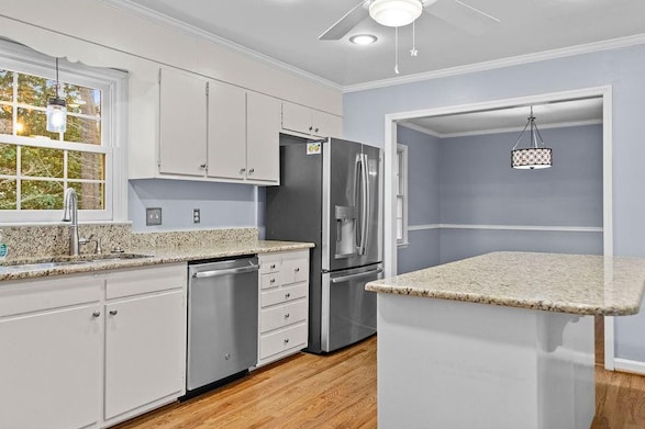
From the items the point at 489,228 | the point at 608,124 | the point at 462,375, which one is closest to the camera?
the point at 462,375

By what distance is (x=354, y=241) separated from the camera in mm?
4127

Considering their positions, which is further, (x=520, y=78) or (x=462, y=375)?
(x=520, y=78)

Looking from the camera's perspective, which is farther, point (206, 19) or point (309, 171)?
point (309, 171)

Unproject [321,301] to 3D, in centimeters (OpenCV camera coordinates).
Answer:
(-1, 71, 393)

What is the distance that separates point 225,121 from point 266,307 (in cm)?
140

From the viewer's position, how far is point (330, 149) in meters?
3.85

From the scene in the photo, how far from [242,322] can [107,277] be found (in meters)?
1.05

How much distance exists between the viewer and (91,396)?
7.87ft

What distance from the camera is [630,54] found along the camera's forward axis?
3414 millimetres

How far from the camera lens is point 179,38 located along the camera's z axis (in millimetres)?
3258

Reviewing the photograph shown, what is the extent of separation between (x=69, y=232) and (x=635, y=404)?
11.6 ft

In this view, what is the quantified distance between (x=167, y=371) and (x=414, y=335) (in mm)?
1650

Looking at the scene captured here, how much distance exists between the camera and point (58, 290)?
89.3 inches

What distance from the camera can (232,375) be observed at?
327 cm

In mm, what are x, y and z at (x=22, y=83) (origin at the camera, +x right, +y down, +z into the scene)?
(-1734, -757, 2800)

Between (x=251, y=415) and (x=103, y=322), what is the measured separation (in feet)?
3.17

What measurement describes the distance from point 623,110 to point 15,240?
4037 millimetres

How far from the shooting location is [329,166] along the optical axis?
3.85 metres

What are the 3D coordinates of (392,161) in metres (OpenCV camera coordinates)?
(0.67, -0.50, 4.56)

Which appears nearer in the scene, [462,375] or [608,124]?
[462,375]

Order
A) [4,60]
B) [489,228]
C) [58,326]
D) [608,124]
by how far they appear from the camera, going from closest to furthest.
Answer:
[58,326], [4,60], [608,124], [489,228]

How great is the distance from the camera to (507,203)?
710cm
